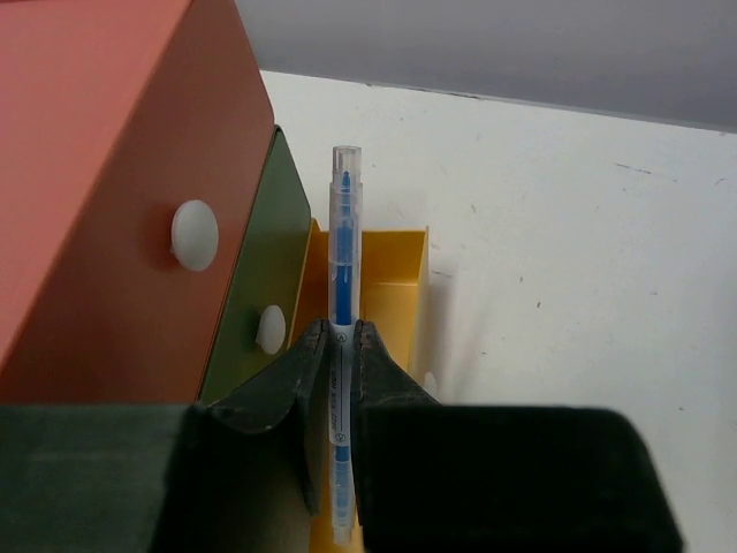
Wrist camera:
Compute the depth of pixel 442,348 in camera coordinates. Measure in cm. Roughly 30.1 cm from the viewpoint.
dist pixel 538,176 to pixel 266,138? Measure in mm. About 243 mm apart.
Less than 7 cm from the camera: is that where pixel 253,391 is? no
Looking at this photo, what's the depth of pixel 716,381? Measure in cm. About 26.3 cm.
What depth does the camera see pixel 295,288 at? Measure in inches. 9.4 in from the camera.
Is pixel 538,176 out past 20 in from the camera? no
